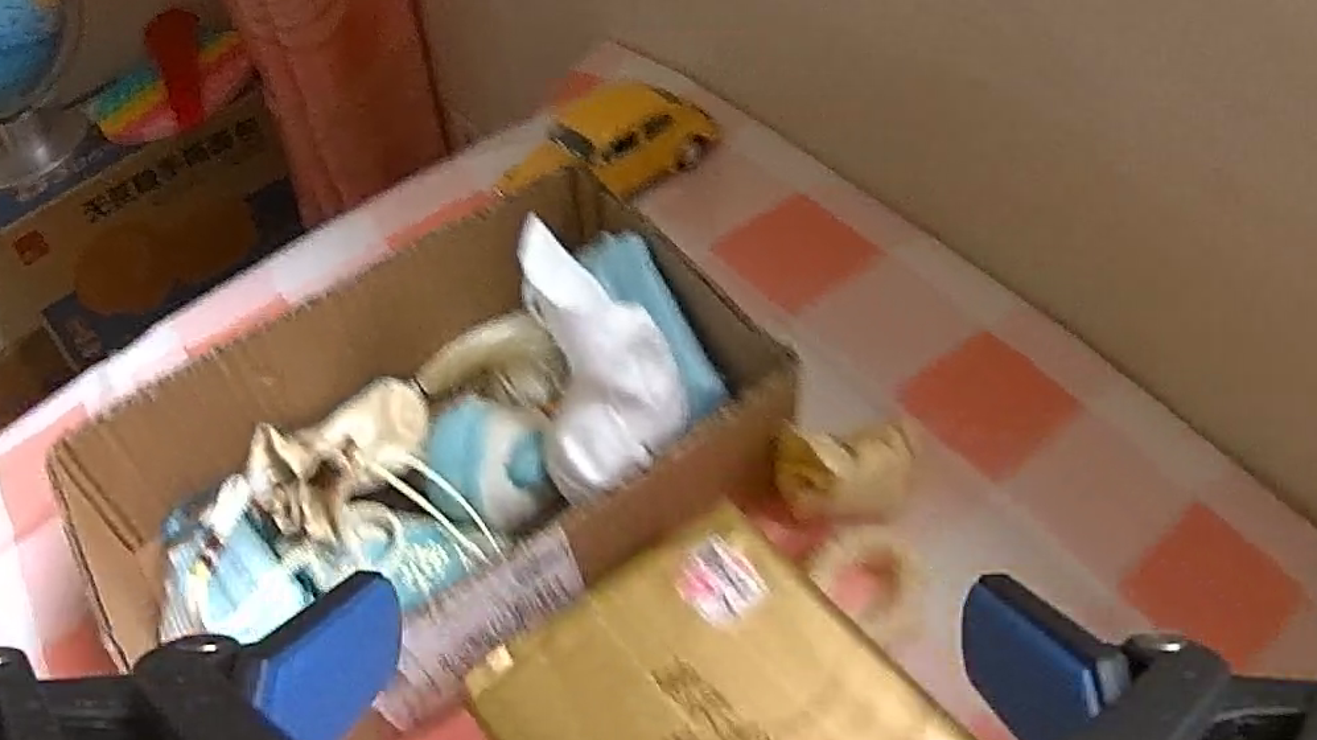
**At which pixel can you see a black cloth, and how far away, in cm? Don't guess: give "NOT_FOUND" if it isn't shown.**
NOT_FOUND

